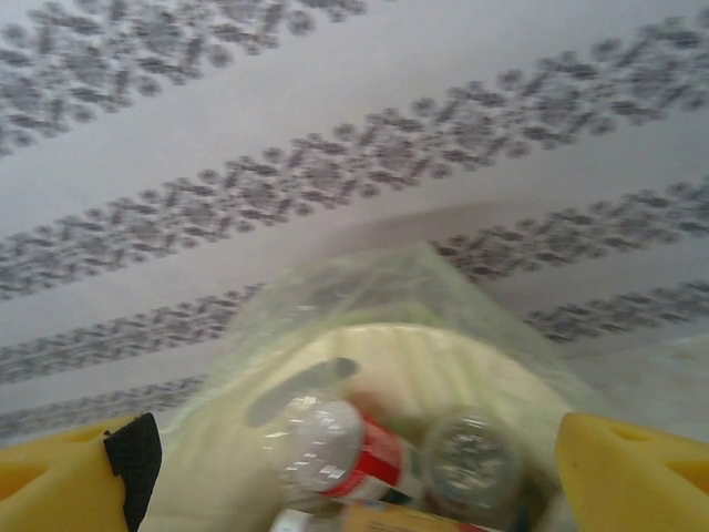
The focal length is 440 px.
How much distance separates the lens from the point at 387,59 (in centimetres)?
28.6

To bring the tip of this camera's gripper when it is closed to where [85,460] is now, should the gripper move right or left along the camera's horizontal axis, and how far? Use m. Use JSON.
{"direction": "left", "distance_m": 0.045}

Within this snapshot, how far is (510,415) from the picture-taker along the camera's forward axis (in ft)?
0.856

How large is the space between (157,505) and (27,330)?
0.389 metres

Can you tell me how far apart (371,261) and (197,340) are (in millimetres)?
310

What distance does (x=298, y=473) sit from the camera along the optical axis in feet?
0.936

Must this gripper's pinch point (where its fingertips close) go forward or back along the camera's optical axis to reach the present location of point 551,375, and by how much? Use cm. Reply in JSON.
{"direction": "forward", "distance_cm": 12.0}

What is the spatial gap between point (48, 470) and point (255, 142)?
11.65 inches

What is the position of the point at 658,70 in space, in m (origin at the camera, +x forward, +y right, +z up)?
(0.285, 0.201, 0.133)

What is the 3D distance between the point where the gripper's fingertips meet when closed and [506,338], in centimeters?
16.3

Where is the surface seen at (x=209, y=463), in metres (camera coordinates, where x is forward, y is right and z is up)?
(0.275, -0.092, -0.123)

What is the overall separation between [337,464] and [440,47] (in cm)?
27.9

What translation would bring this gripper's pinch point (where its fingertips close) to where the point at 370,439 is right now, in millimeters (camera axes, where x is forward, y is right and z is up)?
(204, 10, -80)

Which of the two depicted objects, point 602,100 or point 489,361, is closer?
point 489,361

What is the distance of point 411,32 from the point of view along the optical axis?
0.274 meters

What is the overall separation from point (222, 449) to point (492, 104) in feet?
0.975

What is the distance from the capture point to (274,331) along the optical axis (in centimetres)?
27.8

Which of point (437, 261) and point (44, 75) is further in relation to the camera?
point (44, 75)

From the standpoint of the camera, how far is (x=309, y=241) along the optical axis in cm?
40.1

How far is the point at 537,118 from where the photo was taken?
311 millimetres

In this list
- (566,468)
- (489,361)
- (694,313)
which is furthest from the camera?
(694,313)

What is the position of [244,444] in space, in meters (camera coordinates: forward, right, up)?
(0.295, -0.075, -0.118)

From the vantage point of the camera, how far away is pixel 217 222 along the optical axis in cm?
39.0

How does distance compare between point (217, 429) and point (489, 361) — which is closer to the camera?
point (489, 361)

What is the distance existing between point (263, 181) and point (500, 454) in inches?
10.56

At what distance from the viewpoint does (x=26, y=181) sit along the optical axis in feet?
1.190

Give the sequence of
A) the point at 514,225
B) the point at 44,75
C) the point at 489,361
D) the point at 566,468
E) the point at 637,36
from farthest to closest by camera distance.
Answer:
the point at 514,225, the point at 44,75, the point at 637,36, the point at 489,361, the point at 566,468
